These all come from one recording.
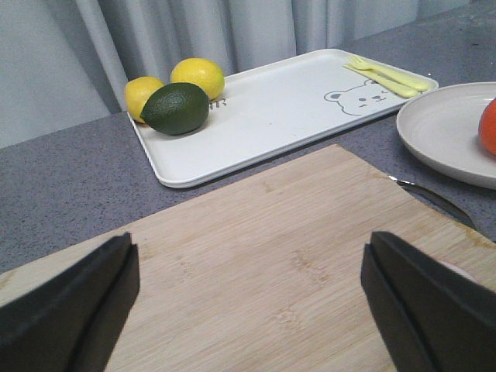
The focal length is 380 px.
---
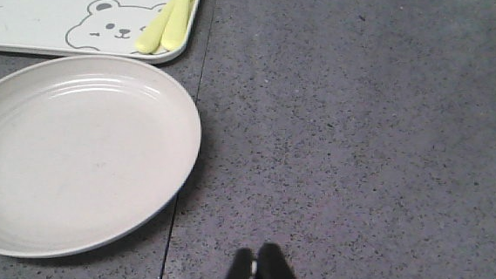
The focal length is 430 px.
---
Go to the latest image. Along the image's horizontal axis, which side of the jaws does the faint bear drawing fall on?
left
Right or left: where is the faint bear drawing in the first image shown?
right
